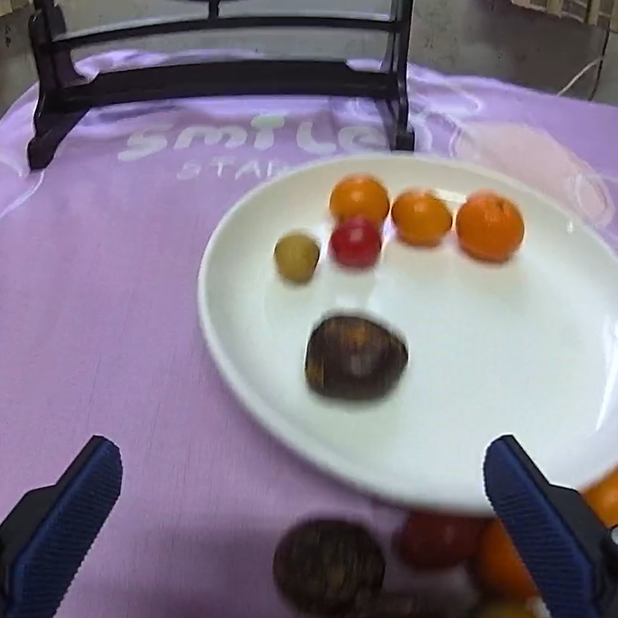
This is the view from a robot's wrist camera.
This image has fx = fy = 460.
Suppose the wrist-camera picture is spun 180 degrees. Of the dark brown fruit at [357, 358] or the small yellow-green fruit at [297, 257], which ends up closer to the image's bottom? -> the small yellow-green fruit
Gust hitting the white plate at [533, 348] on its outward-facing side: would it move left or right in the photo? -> left
